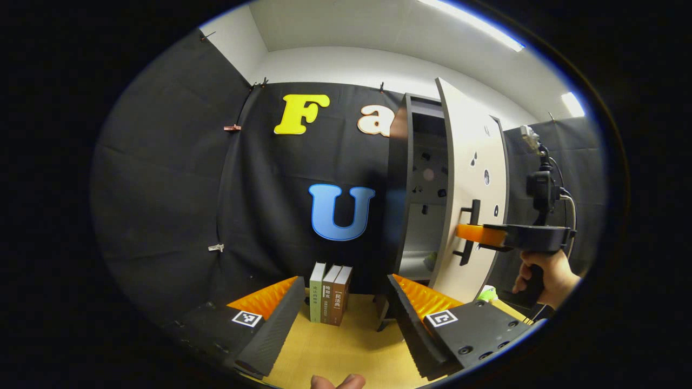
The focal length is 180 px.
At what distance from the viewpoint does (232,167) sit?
735mm

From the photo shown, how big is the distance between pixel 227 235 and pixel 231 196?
0.232 metres

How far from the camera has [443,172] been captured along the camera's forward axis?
734 millimetres

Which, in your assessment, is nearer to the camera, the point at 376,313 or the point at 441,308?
the point at 441,308

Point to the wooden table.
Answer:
(346, 351)

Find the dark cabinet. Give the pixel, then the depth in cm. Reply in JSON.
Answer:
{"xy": [403, 189], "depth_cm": 47.2}

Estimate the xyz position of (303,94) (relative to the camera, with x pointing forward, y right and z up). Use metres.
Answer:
(0.841, -0.248, 0.696)

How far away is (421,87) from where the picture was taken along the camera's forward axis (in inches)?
34.85

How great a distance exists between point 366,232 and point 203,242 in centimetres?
80.2

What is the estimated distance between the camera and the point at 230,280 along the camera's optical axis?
69.1 cm

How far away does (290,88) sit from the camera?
32.72 inches

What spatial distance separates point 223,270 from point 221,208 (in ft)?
1.233

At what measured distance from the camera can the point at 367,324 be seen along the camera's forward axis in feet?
1.713

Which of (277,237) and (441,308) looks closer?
(441,308)

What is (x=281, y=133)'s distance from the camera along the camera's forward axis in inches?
32.15

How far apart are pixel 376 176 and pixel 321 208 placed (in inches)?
13.13

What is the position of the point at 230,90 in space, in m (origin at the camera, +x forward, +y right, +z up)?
(0.600, -0.612, 0.649)

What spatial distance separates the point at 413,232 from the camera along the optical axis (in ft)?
2.375

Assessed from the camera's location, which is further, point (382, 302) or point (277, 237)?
point (277, 237)
